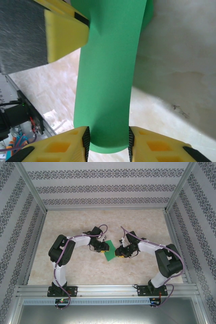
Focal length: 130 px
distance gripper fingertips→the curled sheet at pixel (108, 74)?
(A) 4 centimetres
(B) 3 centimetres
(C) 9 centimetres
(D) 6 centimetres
A
